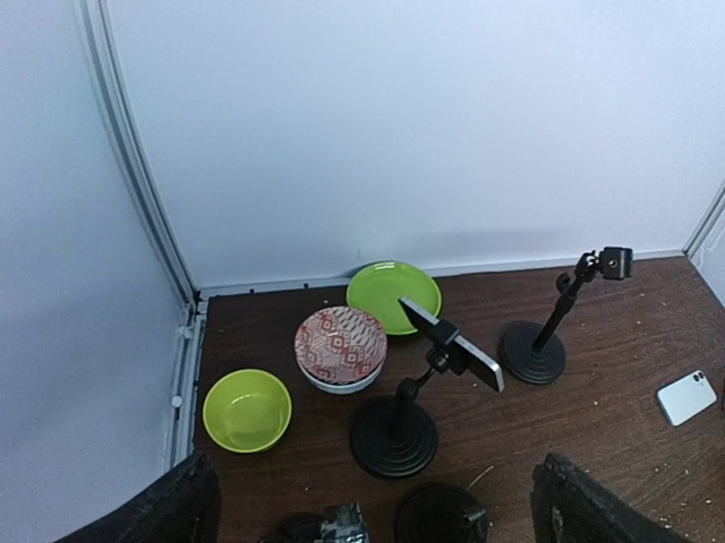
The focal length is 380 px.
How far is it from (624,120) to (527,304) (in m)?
0.37

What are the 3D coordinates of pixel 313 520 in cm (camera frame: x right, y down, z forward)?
(-7.0, 27.9, 38.5)

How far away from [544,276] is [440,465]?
41.7 centimetres

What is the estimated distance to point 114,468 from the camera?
33.1 cm

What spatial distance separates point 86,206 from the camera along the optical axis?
13.31 inches

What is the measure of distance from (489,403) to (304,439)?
0.26m

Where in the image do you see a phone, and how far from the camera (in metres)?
(484,367), 0.355 metres

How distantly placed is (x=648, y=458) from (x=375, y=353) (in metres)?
0.45

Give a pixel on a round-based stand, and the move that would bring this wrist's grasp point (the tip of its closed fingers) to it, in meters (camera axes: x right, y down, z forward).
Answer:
[391,438], offset (0.022, 0.140, 0.356)

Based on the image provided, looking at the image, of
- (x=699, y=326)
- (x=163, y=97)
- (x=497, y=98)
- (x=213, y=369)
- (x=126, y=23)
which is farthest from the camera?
(x=699, y=326)

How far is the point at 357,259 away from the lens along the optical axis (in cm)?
65.9

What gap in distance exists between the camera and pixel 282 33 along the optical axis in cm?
37.4

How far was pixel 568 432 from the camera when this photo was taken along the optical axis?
1.536 feet

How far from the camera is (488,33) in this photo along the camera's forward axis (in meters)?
0.40

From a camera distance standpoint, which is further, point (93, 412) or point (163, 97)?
point (163, 97)

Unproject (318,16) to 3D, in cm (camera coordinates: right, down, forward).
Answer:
(-6.2, -31.0, 36.5)

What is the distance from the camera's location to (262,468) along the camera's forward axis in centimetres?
43.0

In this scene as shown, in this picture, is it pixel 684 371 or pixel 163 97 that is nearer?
pixel 163 97

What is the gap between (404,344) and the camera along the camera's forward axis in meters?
0.57
